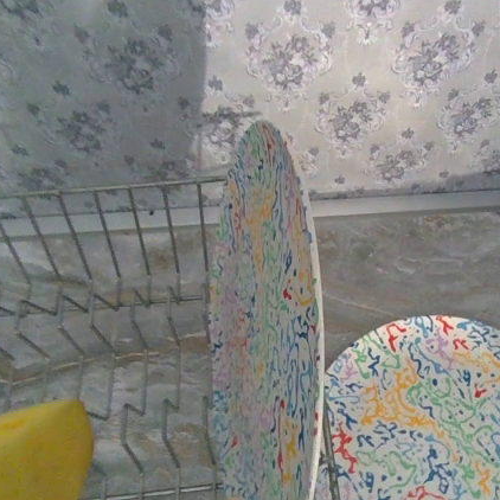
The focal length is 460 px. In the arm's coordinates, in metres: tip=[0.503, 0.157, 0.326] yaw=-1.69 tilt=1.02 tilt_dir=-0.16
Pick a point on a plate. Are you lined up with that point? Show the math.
Plate: pixel (267, 321)
Where the gripper would land if it went straight down: (304, 480)
Offset right in the image ≈ -0.018 m
Offset up in the image ≈ 0.083 m
Image right, in the arm's axes = (cos(yaw), sin(yaw)) = (cos(-1.69), sin(-1.69)) = (-0.119, -0.993)
Image up, in the arm's axes = (-sin(yaw), cos(yaw)) = (0.993, -0.119)
Move = offset right × image right + offset up × image up = -0.018 × (-0.119, -0.993) + 0.083 × (0.993, -0.119) = (0.085, 0.008) m
Target = tip + move = (0.503, 0.157) + (0.085, 0.008) = (0.588, 0.165) m
Length of the move = √(0.085² + 0.008²) = 0.085 m
Lined up (within 0.02 m)? 0.085 ≥ 0.02, so no
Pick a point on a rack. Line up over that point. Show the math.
Rack: pixel (75, 293)
Where the gripper would land if it went straight down: (304, 480)
Offset right in the image ≈ -0.203 m
Offset up in the image ≈ 0.176 m
Image right, in the arm's axes = (cos(yaw), sin(yaw)) = (cos(-1.69), sin(-1.69)) = (-0.119, -0.993)
Image up, in the arm's axes = (-sin(yaw), cos(yaw)) = (0.993, -0.119)
Move = offset right × image right + offset up × image up = -0.203 × (-0.119, -0.993) + 0.176 × (0.993, -0.119) = (0.199, 0.181) m
Target = tip + move = (0.503, 0.157) + (0.199, 0.181) = (0.702, 0.338) m
Length of the move = √(0.199² + 0.181²) = 0.269 m
Lined up to begin with (within 0.02 m)? 0.269 ≥ 0.02, so no
